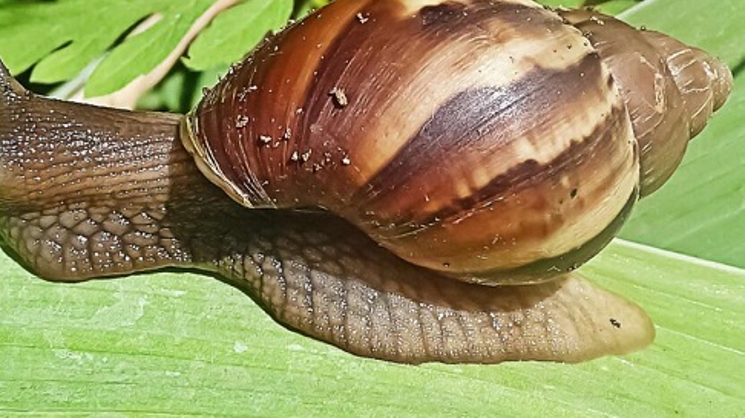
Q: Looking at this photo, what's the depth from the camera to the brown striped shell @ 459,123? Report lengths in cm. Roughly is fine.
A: 19 cm
